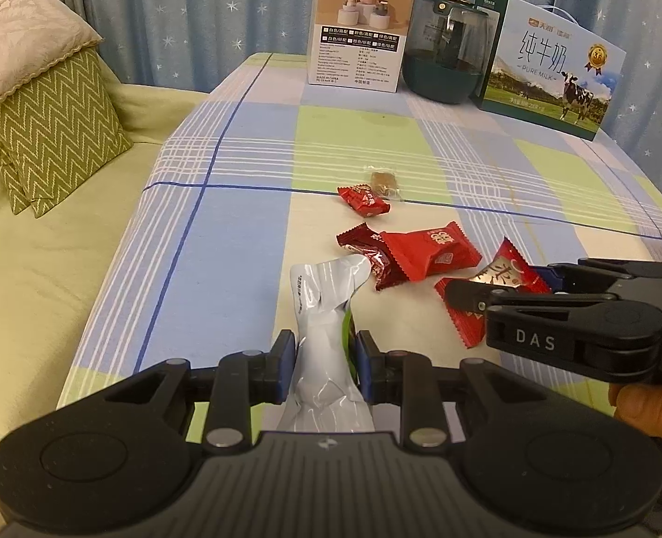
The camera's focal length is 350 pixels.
> Kindly provide the distance between the humidifier box at <359, 29> and the crumpled silver snack packet at <322, 294>. Answer in inches. Roughly is fine. Leave out the unit.
16
> Determine the distance from pixel <224, 457> to the milk carton at <555, 71>. Answer in inches. Roughly is fine. Leave out the unit.
25
> Distance, pixel <314, 55> to pixel <445, 71> in inches? Roughly is fine. Leave out the unit.
7
> the depth at the milk carton at <555, 71> in inches? Roughly is fine. Leave out the unit.
16
> Is the humidifier box at <359, 29> or pixel <498, 467> the nearer one?
pixel <498, 467>
> Of the crumpled silver snack packet at <322, 294> and pixel <445, 71>, which sits deeper in the scene?
pixel <445, 71>
